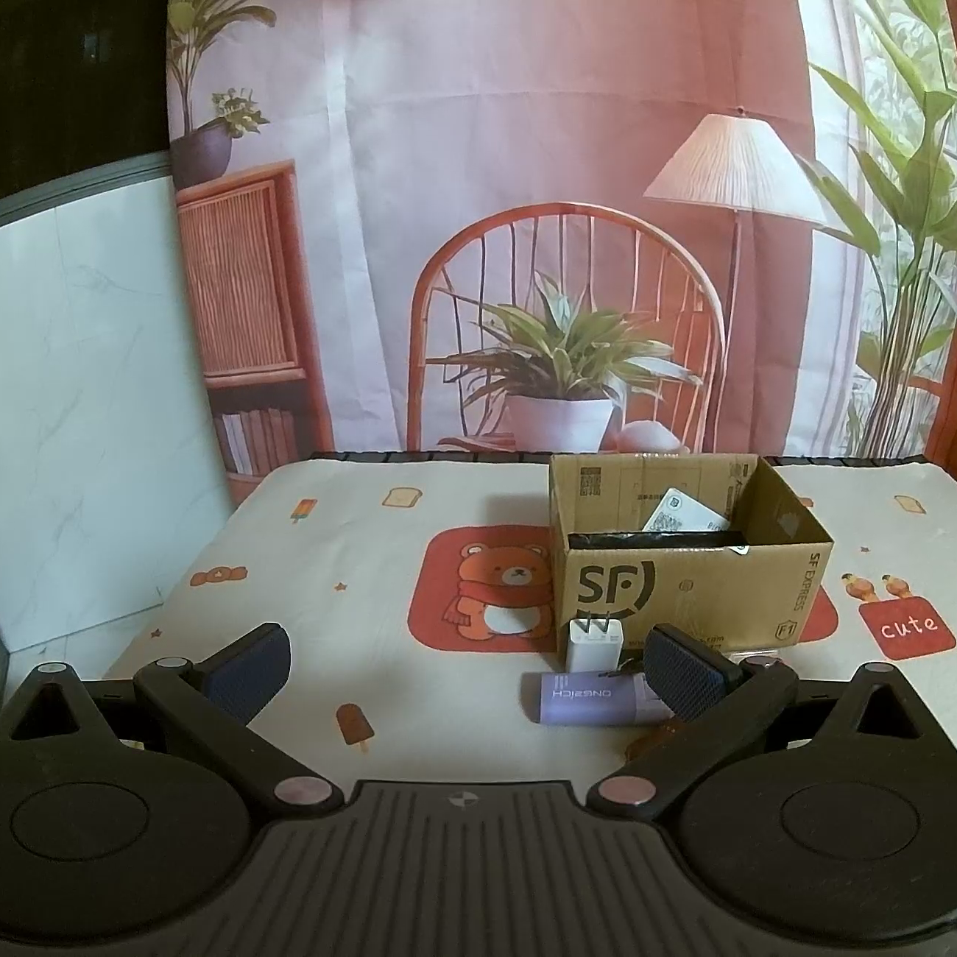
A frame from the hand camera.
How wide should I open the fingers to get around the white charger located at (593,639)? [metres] 0.038 metres
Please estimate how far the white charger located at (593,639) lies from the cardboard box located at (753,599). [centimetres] 12.4 centimetres
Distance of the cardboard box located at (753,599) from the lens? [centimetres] 35.6 centimetres
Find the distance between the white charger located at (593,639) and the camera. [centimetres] 35.9 centimetres
